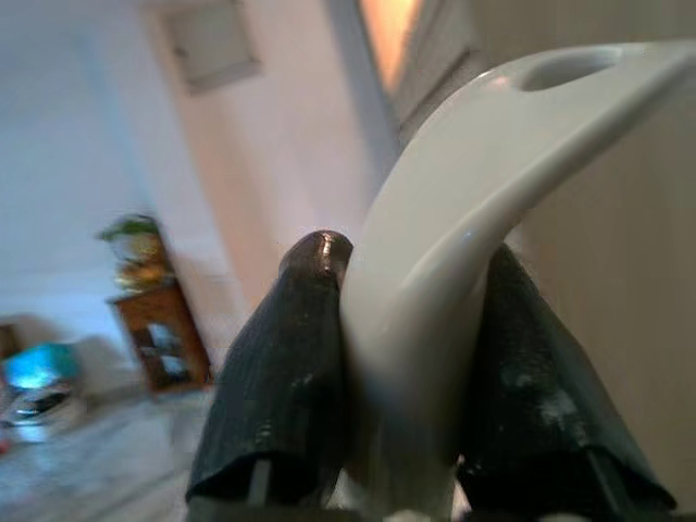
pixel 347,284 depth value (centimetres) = 6.7
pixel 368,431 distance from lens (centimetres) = 6.5
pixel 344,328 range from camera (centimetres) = 6.5
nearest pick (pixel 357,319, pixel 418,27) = pixel 357,319
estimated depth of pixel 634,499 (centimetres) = 7.2
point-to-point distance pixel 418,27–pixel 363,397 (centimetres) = 101.4
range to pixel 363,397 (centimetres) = 6.3
